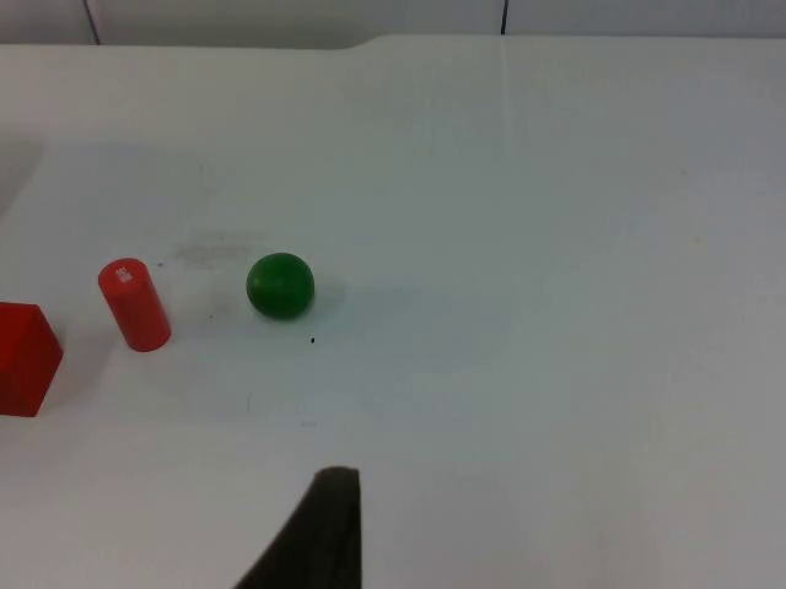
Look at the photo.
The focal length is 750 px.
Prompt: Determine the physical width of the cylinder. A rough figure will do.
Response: 0.03 m

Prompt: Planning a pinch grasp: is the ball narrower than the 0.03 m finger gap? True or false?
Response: false

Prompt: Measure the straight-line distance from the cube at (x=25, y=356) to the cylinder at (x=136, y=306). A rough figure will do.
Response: 0.07 m

